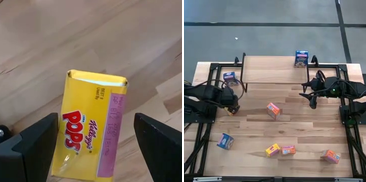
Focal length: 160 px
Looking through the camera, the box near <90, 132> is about 4in away.
